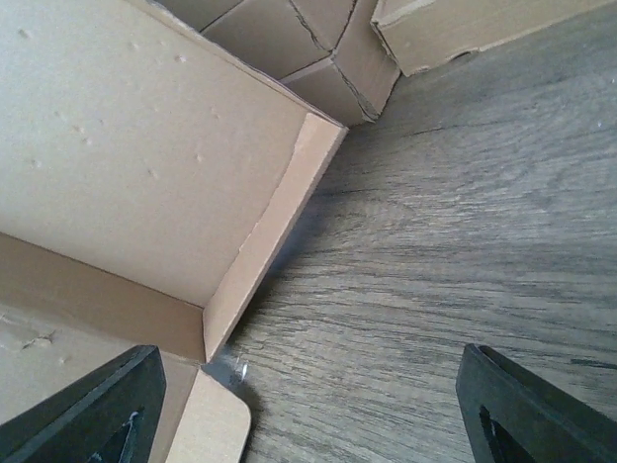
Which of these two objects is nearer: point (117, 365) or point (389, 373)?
point (117, 365)

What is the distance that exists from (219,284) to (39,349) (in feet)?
0.400

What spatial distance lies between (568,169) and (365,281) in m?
0.120

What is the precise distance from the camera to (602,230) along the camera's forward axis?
0.542 ft

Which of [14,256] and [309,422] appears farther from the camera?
[14,256]

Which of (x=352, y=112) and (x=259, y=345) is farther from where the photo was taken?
(x=352, y=112)

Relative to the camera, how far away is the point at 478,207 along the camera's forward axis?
0.687 ft

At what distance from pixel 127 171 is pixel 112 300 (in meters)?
0.088

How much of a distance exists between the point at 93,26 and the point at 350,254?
202mm

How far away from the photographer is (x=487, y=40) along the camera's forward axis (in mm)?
260

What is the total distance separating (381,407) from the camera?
188 mm

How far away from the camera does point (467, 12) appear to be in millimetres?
249

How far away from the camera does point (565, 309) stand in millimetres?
159

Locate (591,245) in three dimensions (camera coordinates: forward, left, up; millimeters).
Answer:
(165, -121, -6)

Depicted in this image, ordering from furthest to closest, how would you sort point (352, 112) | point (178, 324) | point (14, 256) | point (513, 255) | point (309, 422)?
point (352, 112) → point (178, 324) → point (14, 256) → point (309, 422) → point (513, 255)

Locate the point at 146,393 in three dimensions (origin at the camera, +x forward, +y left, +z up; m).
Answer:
(0.088, 0.037, -0.037)

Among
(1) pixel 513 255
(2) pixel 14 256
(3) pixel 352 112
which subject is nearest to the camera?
(1) pixel 513 255

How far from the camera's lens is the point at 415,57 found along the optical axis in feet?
0.953

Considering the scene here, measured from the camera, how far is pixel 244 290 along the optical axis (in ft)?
0.847

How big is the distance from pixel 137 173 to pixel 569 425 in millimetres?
259

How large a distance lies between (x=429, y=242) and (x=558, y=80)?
0.117 meters

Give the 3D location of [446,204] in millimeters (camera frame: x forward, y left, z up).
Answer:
(223, -80, 16)

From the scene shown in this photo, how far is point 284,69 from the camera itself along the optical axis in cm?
29.4
